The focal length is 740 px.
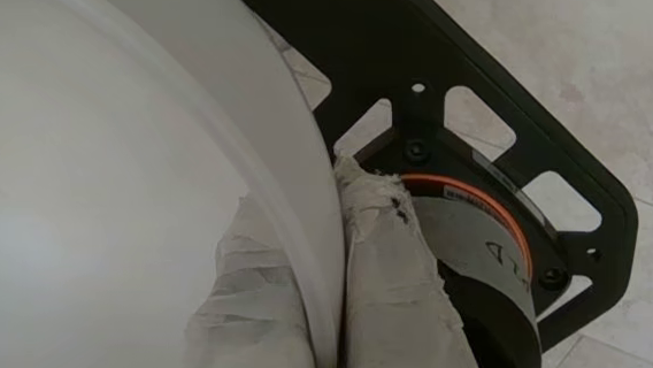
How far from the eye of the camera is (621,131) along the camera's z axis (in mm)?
1185

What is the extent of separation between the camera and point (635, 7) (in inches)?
42.32

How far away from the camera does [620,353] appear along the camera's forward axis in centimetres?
143.9

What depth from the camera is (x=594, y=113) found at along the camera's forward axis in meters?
1.18

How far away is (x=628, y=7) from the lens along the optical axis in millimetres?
1078

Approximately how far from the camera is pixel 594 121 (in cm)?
118.7
